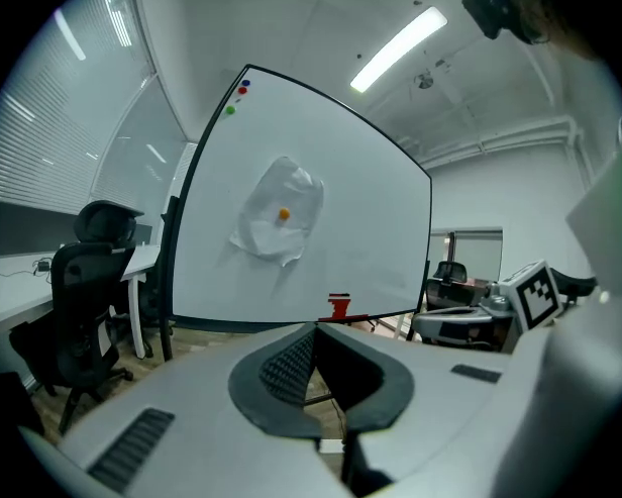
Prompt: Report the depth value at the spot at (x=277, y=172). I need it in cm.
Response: 42.4cm

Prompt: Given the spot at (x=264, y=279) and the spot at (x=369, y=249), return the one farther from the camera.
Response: the spot at (x=369, y=249)

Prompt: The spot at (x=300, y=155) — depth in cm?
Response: 45.2cm

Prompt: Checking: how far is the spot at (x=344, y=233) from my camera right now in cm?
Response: 53.5cm

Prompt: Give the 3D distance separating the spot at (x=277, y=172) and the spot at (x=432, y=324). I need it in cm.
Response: 49.5cm

